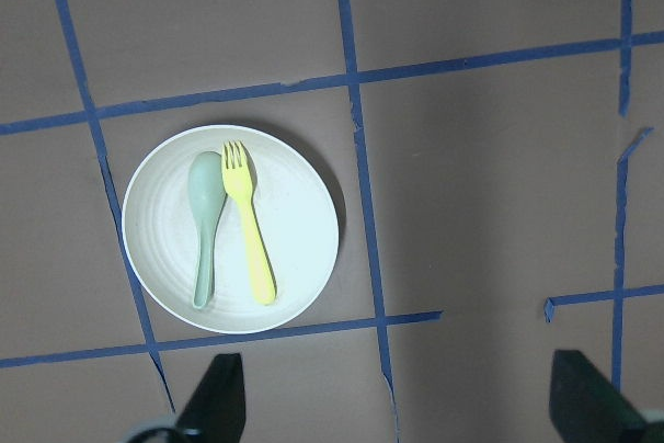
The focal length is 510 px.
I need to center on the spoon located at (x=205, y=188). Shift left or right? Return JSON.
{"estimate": "left"}
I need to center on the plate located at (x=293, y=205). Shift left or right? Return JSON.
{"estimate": "left"}
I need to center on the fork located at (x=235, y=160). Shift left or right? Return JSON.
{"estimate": "left"}
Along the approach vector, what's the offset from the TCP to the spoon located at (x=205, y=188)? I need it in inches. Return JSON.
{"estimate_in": 12.2}
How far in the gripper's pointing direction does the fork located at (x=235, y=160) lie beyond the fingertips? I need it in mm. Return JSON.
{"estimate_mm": 313}
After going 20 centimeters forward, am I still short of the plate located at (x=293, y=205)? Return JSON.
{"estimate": true}
